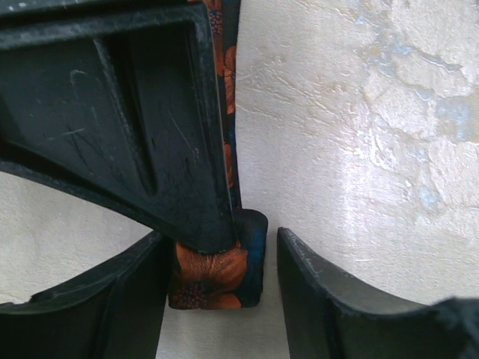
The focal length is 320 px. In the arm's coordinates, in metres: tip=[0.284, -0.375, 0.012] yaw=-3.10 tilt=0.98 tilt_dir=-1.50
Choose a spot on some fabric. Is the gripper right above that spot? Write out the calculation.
Fabric: pixel (217, 280)
Where the gripper would land: (224, 234)
Error right in the image: about -0.001 m
Error up in the image: about -0.018 m
Image right, in the arm's axes = (cos(yaw), sin(yaw)) = (cos(-3.10), sin(-3.10)) = (-0.999, -0.042)
Image up, in the arm's axes = (-sin(yaw), cos(yaw)) = (0.042, -0.999)
Move = error right * image right + error up * image up = -0.001 * (-0.999, -0.042) + (-0.018) * (0.042, -0.999) = (0.000, 0.018) m
Target = tip + move = (0.284, -0.375) + (0.000, 0.018) = (0.284, -0.357) m
Distance to move = sqrt(0.000^2 + 0.018^2) = 0.018 m
Lined up (within 0.02 m)? 0.018 < 0.02, so yes
